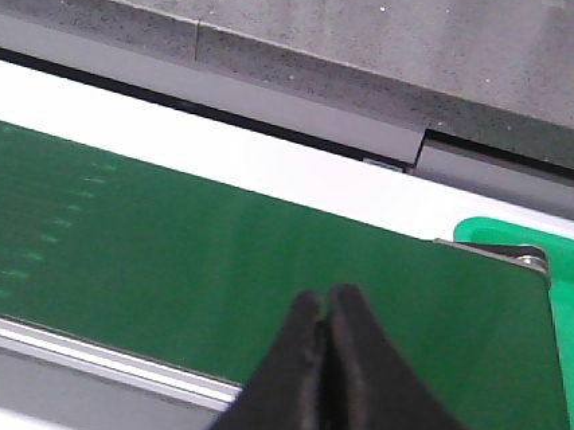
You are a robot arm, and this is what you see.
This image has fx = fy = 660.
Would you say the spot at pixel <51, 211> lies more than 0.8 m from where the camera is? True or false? False
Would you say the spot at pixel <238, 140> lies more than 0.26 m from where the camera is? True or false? True
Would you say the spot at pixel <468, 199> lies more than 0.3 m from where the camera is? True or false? True
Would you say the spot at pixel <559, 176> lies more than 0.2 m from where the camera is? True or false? True
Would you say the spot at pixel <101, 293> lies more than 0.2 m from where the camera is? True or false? True
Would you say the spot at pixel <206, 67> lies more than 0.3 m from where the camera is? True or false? True
